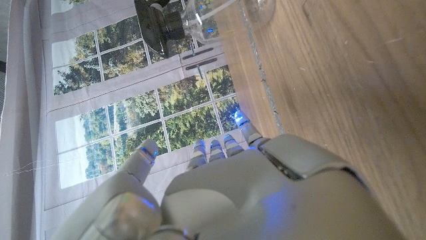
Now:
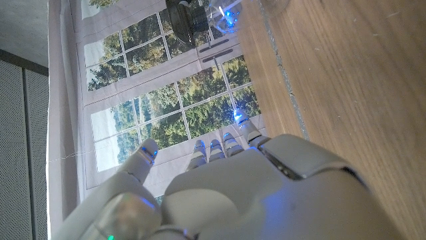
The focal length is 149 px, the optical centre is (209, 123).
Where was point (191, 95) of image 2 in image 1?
[172, 104]
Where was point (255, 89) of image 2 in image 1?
[239, 101]
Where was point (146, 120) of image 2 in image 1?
[121, 130]
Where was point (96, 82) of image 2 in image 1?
[65, 85]
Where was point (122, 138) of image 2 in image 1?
[92, 149]
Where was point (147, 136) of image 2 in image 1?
[122, 147]
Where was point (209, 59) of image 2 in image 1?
[192, 67]
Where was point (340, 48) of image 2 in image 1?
[328, 71]
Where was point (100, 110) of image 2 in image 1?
[67, 117]
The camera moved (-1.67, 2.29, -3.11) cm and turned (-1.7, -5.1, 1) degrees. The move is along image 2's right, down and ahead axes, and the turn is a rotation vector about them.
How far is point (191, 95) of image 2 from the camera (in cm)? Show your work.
Match in image 1: (172, 104)
Lens distortion: small
With the camera's turn undone = (172, 104) rotated by (1.7, 5.1, -1) degrees = (185, 100)
Disparity in x = 185 - 191 = -6 px, too small to triangulate
Depth by eye ≈ 60.2 cm
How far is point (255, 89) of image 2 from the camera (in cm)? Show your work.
Match in image 1: (239, 101)
Lens distortion: small
With the camera's turn undone = (239, 101) rotated by (1.7, 5.1, -1) degrees = (253, 95)
Disparity in y = 95 - 89 = 6 px, too small to triangulate
Depth by eye ≈ 54.2 cm
